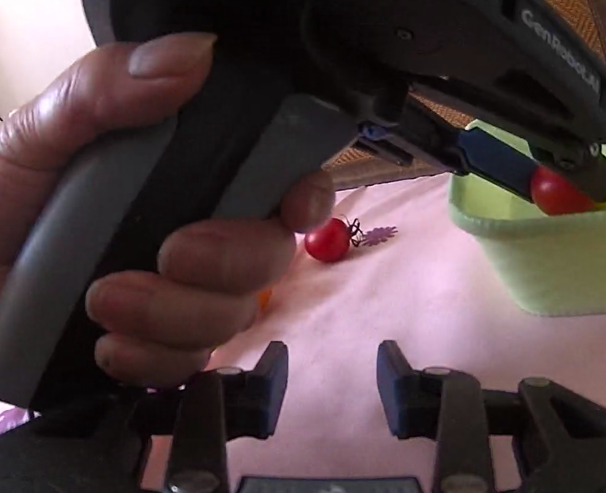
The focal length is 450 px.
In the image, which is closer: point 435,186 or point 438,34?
point 438,34

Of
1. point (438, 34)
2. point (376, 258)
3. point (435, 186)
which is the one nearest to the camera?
point (438, 34)

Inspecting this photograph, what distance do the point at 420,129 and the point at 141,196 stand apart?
0.116 m

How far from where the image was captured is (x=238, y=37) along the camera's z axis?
0.092 metres

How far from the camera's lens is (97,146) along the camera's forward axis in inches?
3.60

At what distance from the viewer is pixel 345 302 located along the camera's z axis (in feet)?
0.773

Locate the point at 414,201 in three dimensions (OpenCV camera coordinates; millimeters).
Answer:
(81, -32, 323)

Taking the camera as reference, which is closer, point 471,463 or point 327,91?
point 471,463

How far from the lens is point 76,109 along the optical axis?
0.083 metres

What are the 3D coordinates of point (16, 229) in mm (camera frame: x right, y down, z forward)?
(-70, -4, 96)

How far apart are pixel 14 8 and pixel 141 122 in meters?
0.807

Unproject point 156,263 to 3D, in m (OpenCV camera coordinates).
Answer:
(-0.034, 0.004, 0.102)

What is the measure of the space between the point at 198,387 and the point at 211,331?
14mm

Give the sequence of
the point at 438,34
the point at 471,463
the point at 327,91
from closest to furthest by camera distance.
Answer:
the point at 471,463 < the point at 438,34 < the point at 327,91

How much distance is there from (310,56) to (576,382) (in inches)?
5.31

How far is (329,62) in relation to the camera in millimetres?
94

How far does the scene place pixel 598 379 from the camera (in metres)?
0.130

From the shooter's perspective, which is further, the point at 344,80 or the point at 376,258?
the point at 376,258

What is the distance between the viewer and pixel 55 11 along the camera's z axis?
0.577 m

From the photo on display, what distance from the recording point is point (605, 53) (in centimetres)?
31.7

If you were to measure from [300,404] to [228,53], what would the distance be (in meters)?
0.139

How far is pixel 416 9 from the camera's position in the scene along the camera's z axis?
7.6cm

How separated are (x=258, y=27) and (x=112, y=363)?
81 millimetres
